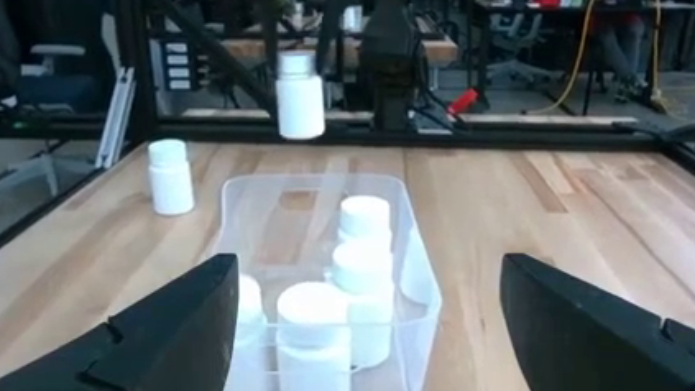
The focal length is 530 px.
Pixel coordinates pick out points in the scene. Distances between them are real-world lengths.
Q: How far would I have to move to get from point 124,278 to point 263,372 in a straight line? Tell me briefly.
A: The straight-line distance between point 124,278 and point 263,372 is 21.6cm.
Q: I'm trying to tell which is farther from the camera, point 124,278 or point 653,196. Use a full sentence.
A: From the camera's viewpoint, the farther of point 124,278 and point 653,196 is point 653,196.
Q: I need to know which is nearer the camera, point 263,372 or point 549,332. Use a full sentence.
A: Between point 263,372 and point 549,332, the lens is nearest to point 549,332.
